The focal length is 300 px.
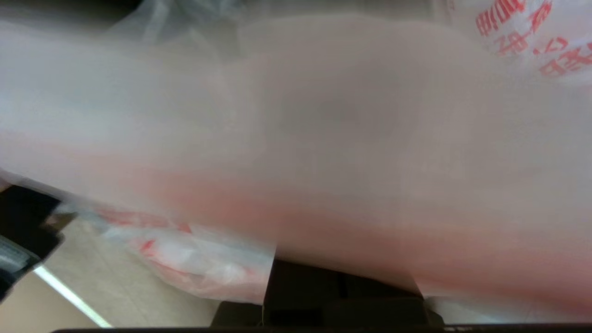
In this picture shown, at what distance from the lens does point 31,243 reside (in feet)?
0.54

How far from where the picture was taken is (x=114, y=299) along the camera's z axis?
0.76 meters

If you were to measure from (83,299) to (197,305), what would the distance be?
32.9 centimetres

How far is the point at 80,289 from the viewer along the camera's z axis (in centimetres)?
75.6

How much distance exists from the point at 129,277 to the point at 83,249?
0.12 m

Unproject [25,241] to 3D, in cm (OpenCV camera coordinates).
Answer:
(-15.1, 4.1, 16.4)

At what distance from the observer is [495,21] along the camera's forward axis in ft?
0.78

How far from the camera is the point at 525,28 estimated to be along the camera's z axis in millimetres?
227

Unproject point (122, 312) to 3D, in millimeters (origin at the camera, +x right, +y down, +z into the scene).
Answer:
(-472, 391, 794)

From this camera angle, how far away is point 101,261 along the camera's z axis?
683mm

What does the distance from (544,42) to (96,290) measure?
0.96 meters

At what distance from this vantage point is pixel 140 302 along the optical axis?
0.76 m

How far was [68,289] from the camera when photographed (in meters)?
0.76

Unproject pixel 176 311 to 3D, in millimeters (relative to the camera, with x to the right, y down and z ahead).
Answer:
(-308, 368, 757)

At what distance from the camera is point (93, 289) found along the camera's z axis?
74.8 cm
